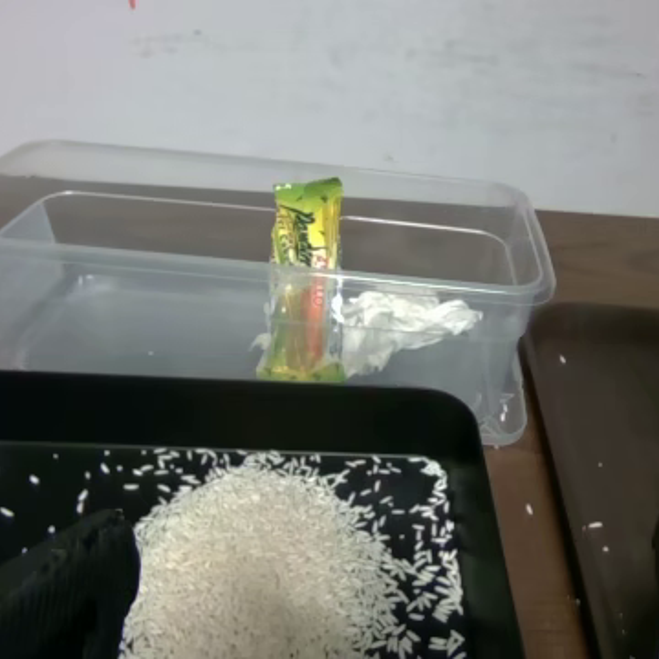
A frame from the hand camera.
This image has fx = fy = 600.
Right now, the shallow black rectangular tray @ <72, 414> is 26.3 centimetres from the gripper tips.
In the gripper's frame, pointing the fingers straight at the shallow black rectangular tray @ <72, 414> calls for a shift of 16.3 centimetres left and 9.9 centimetres down.
